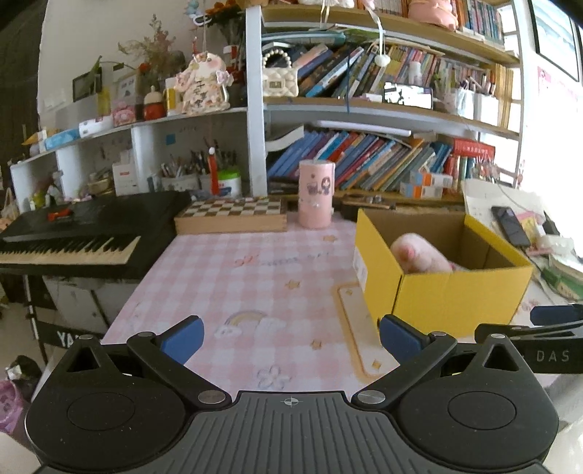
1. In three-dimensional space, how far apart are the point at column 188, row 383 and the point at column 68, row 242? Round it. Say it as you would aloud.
eighty-two centimetres
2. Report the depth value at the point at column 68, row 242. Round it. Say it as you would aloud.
fifty-nine centimetres
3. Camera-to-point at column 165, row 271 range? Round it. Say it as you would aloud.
fifty centimetres
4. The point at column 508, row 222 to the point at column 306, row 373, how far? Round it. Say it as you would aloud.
sixty-seven centimetres
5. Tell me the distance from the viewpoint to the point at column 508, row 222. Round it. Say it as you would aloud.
fifty-seven centimetres
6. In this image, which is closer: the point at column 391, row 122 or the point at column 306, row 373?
the point at column 306, row 373
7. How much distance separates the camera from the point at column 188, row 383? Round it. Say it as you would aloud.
six centimetres
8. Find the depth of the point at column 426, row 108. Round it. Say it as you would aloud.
sixty-six centimetres
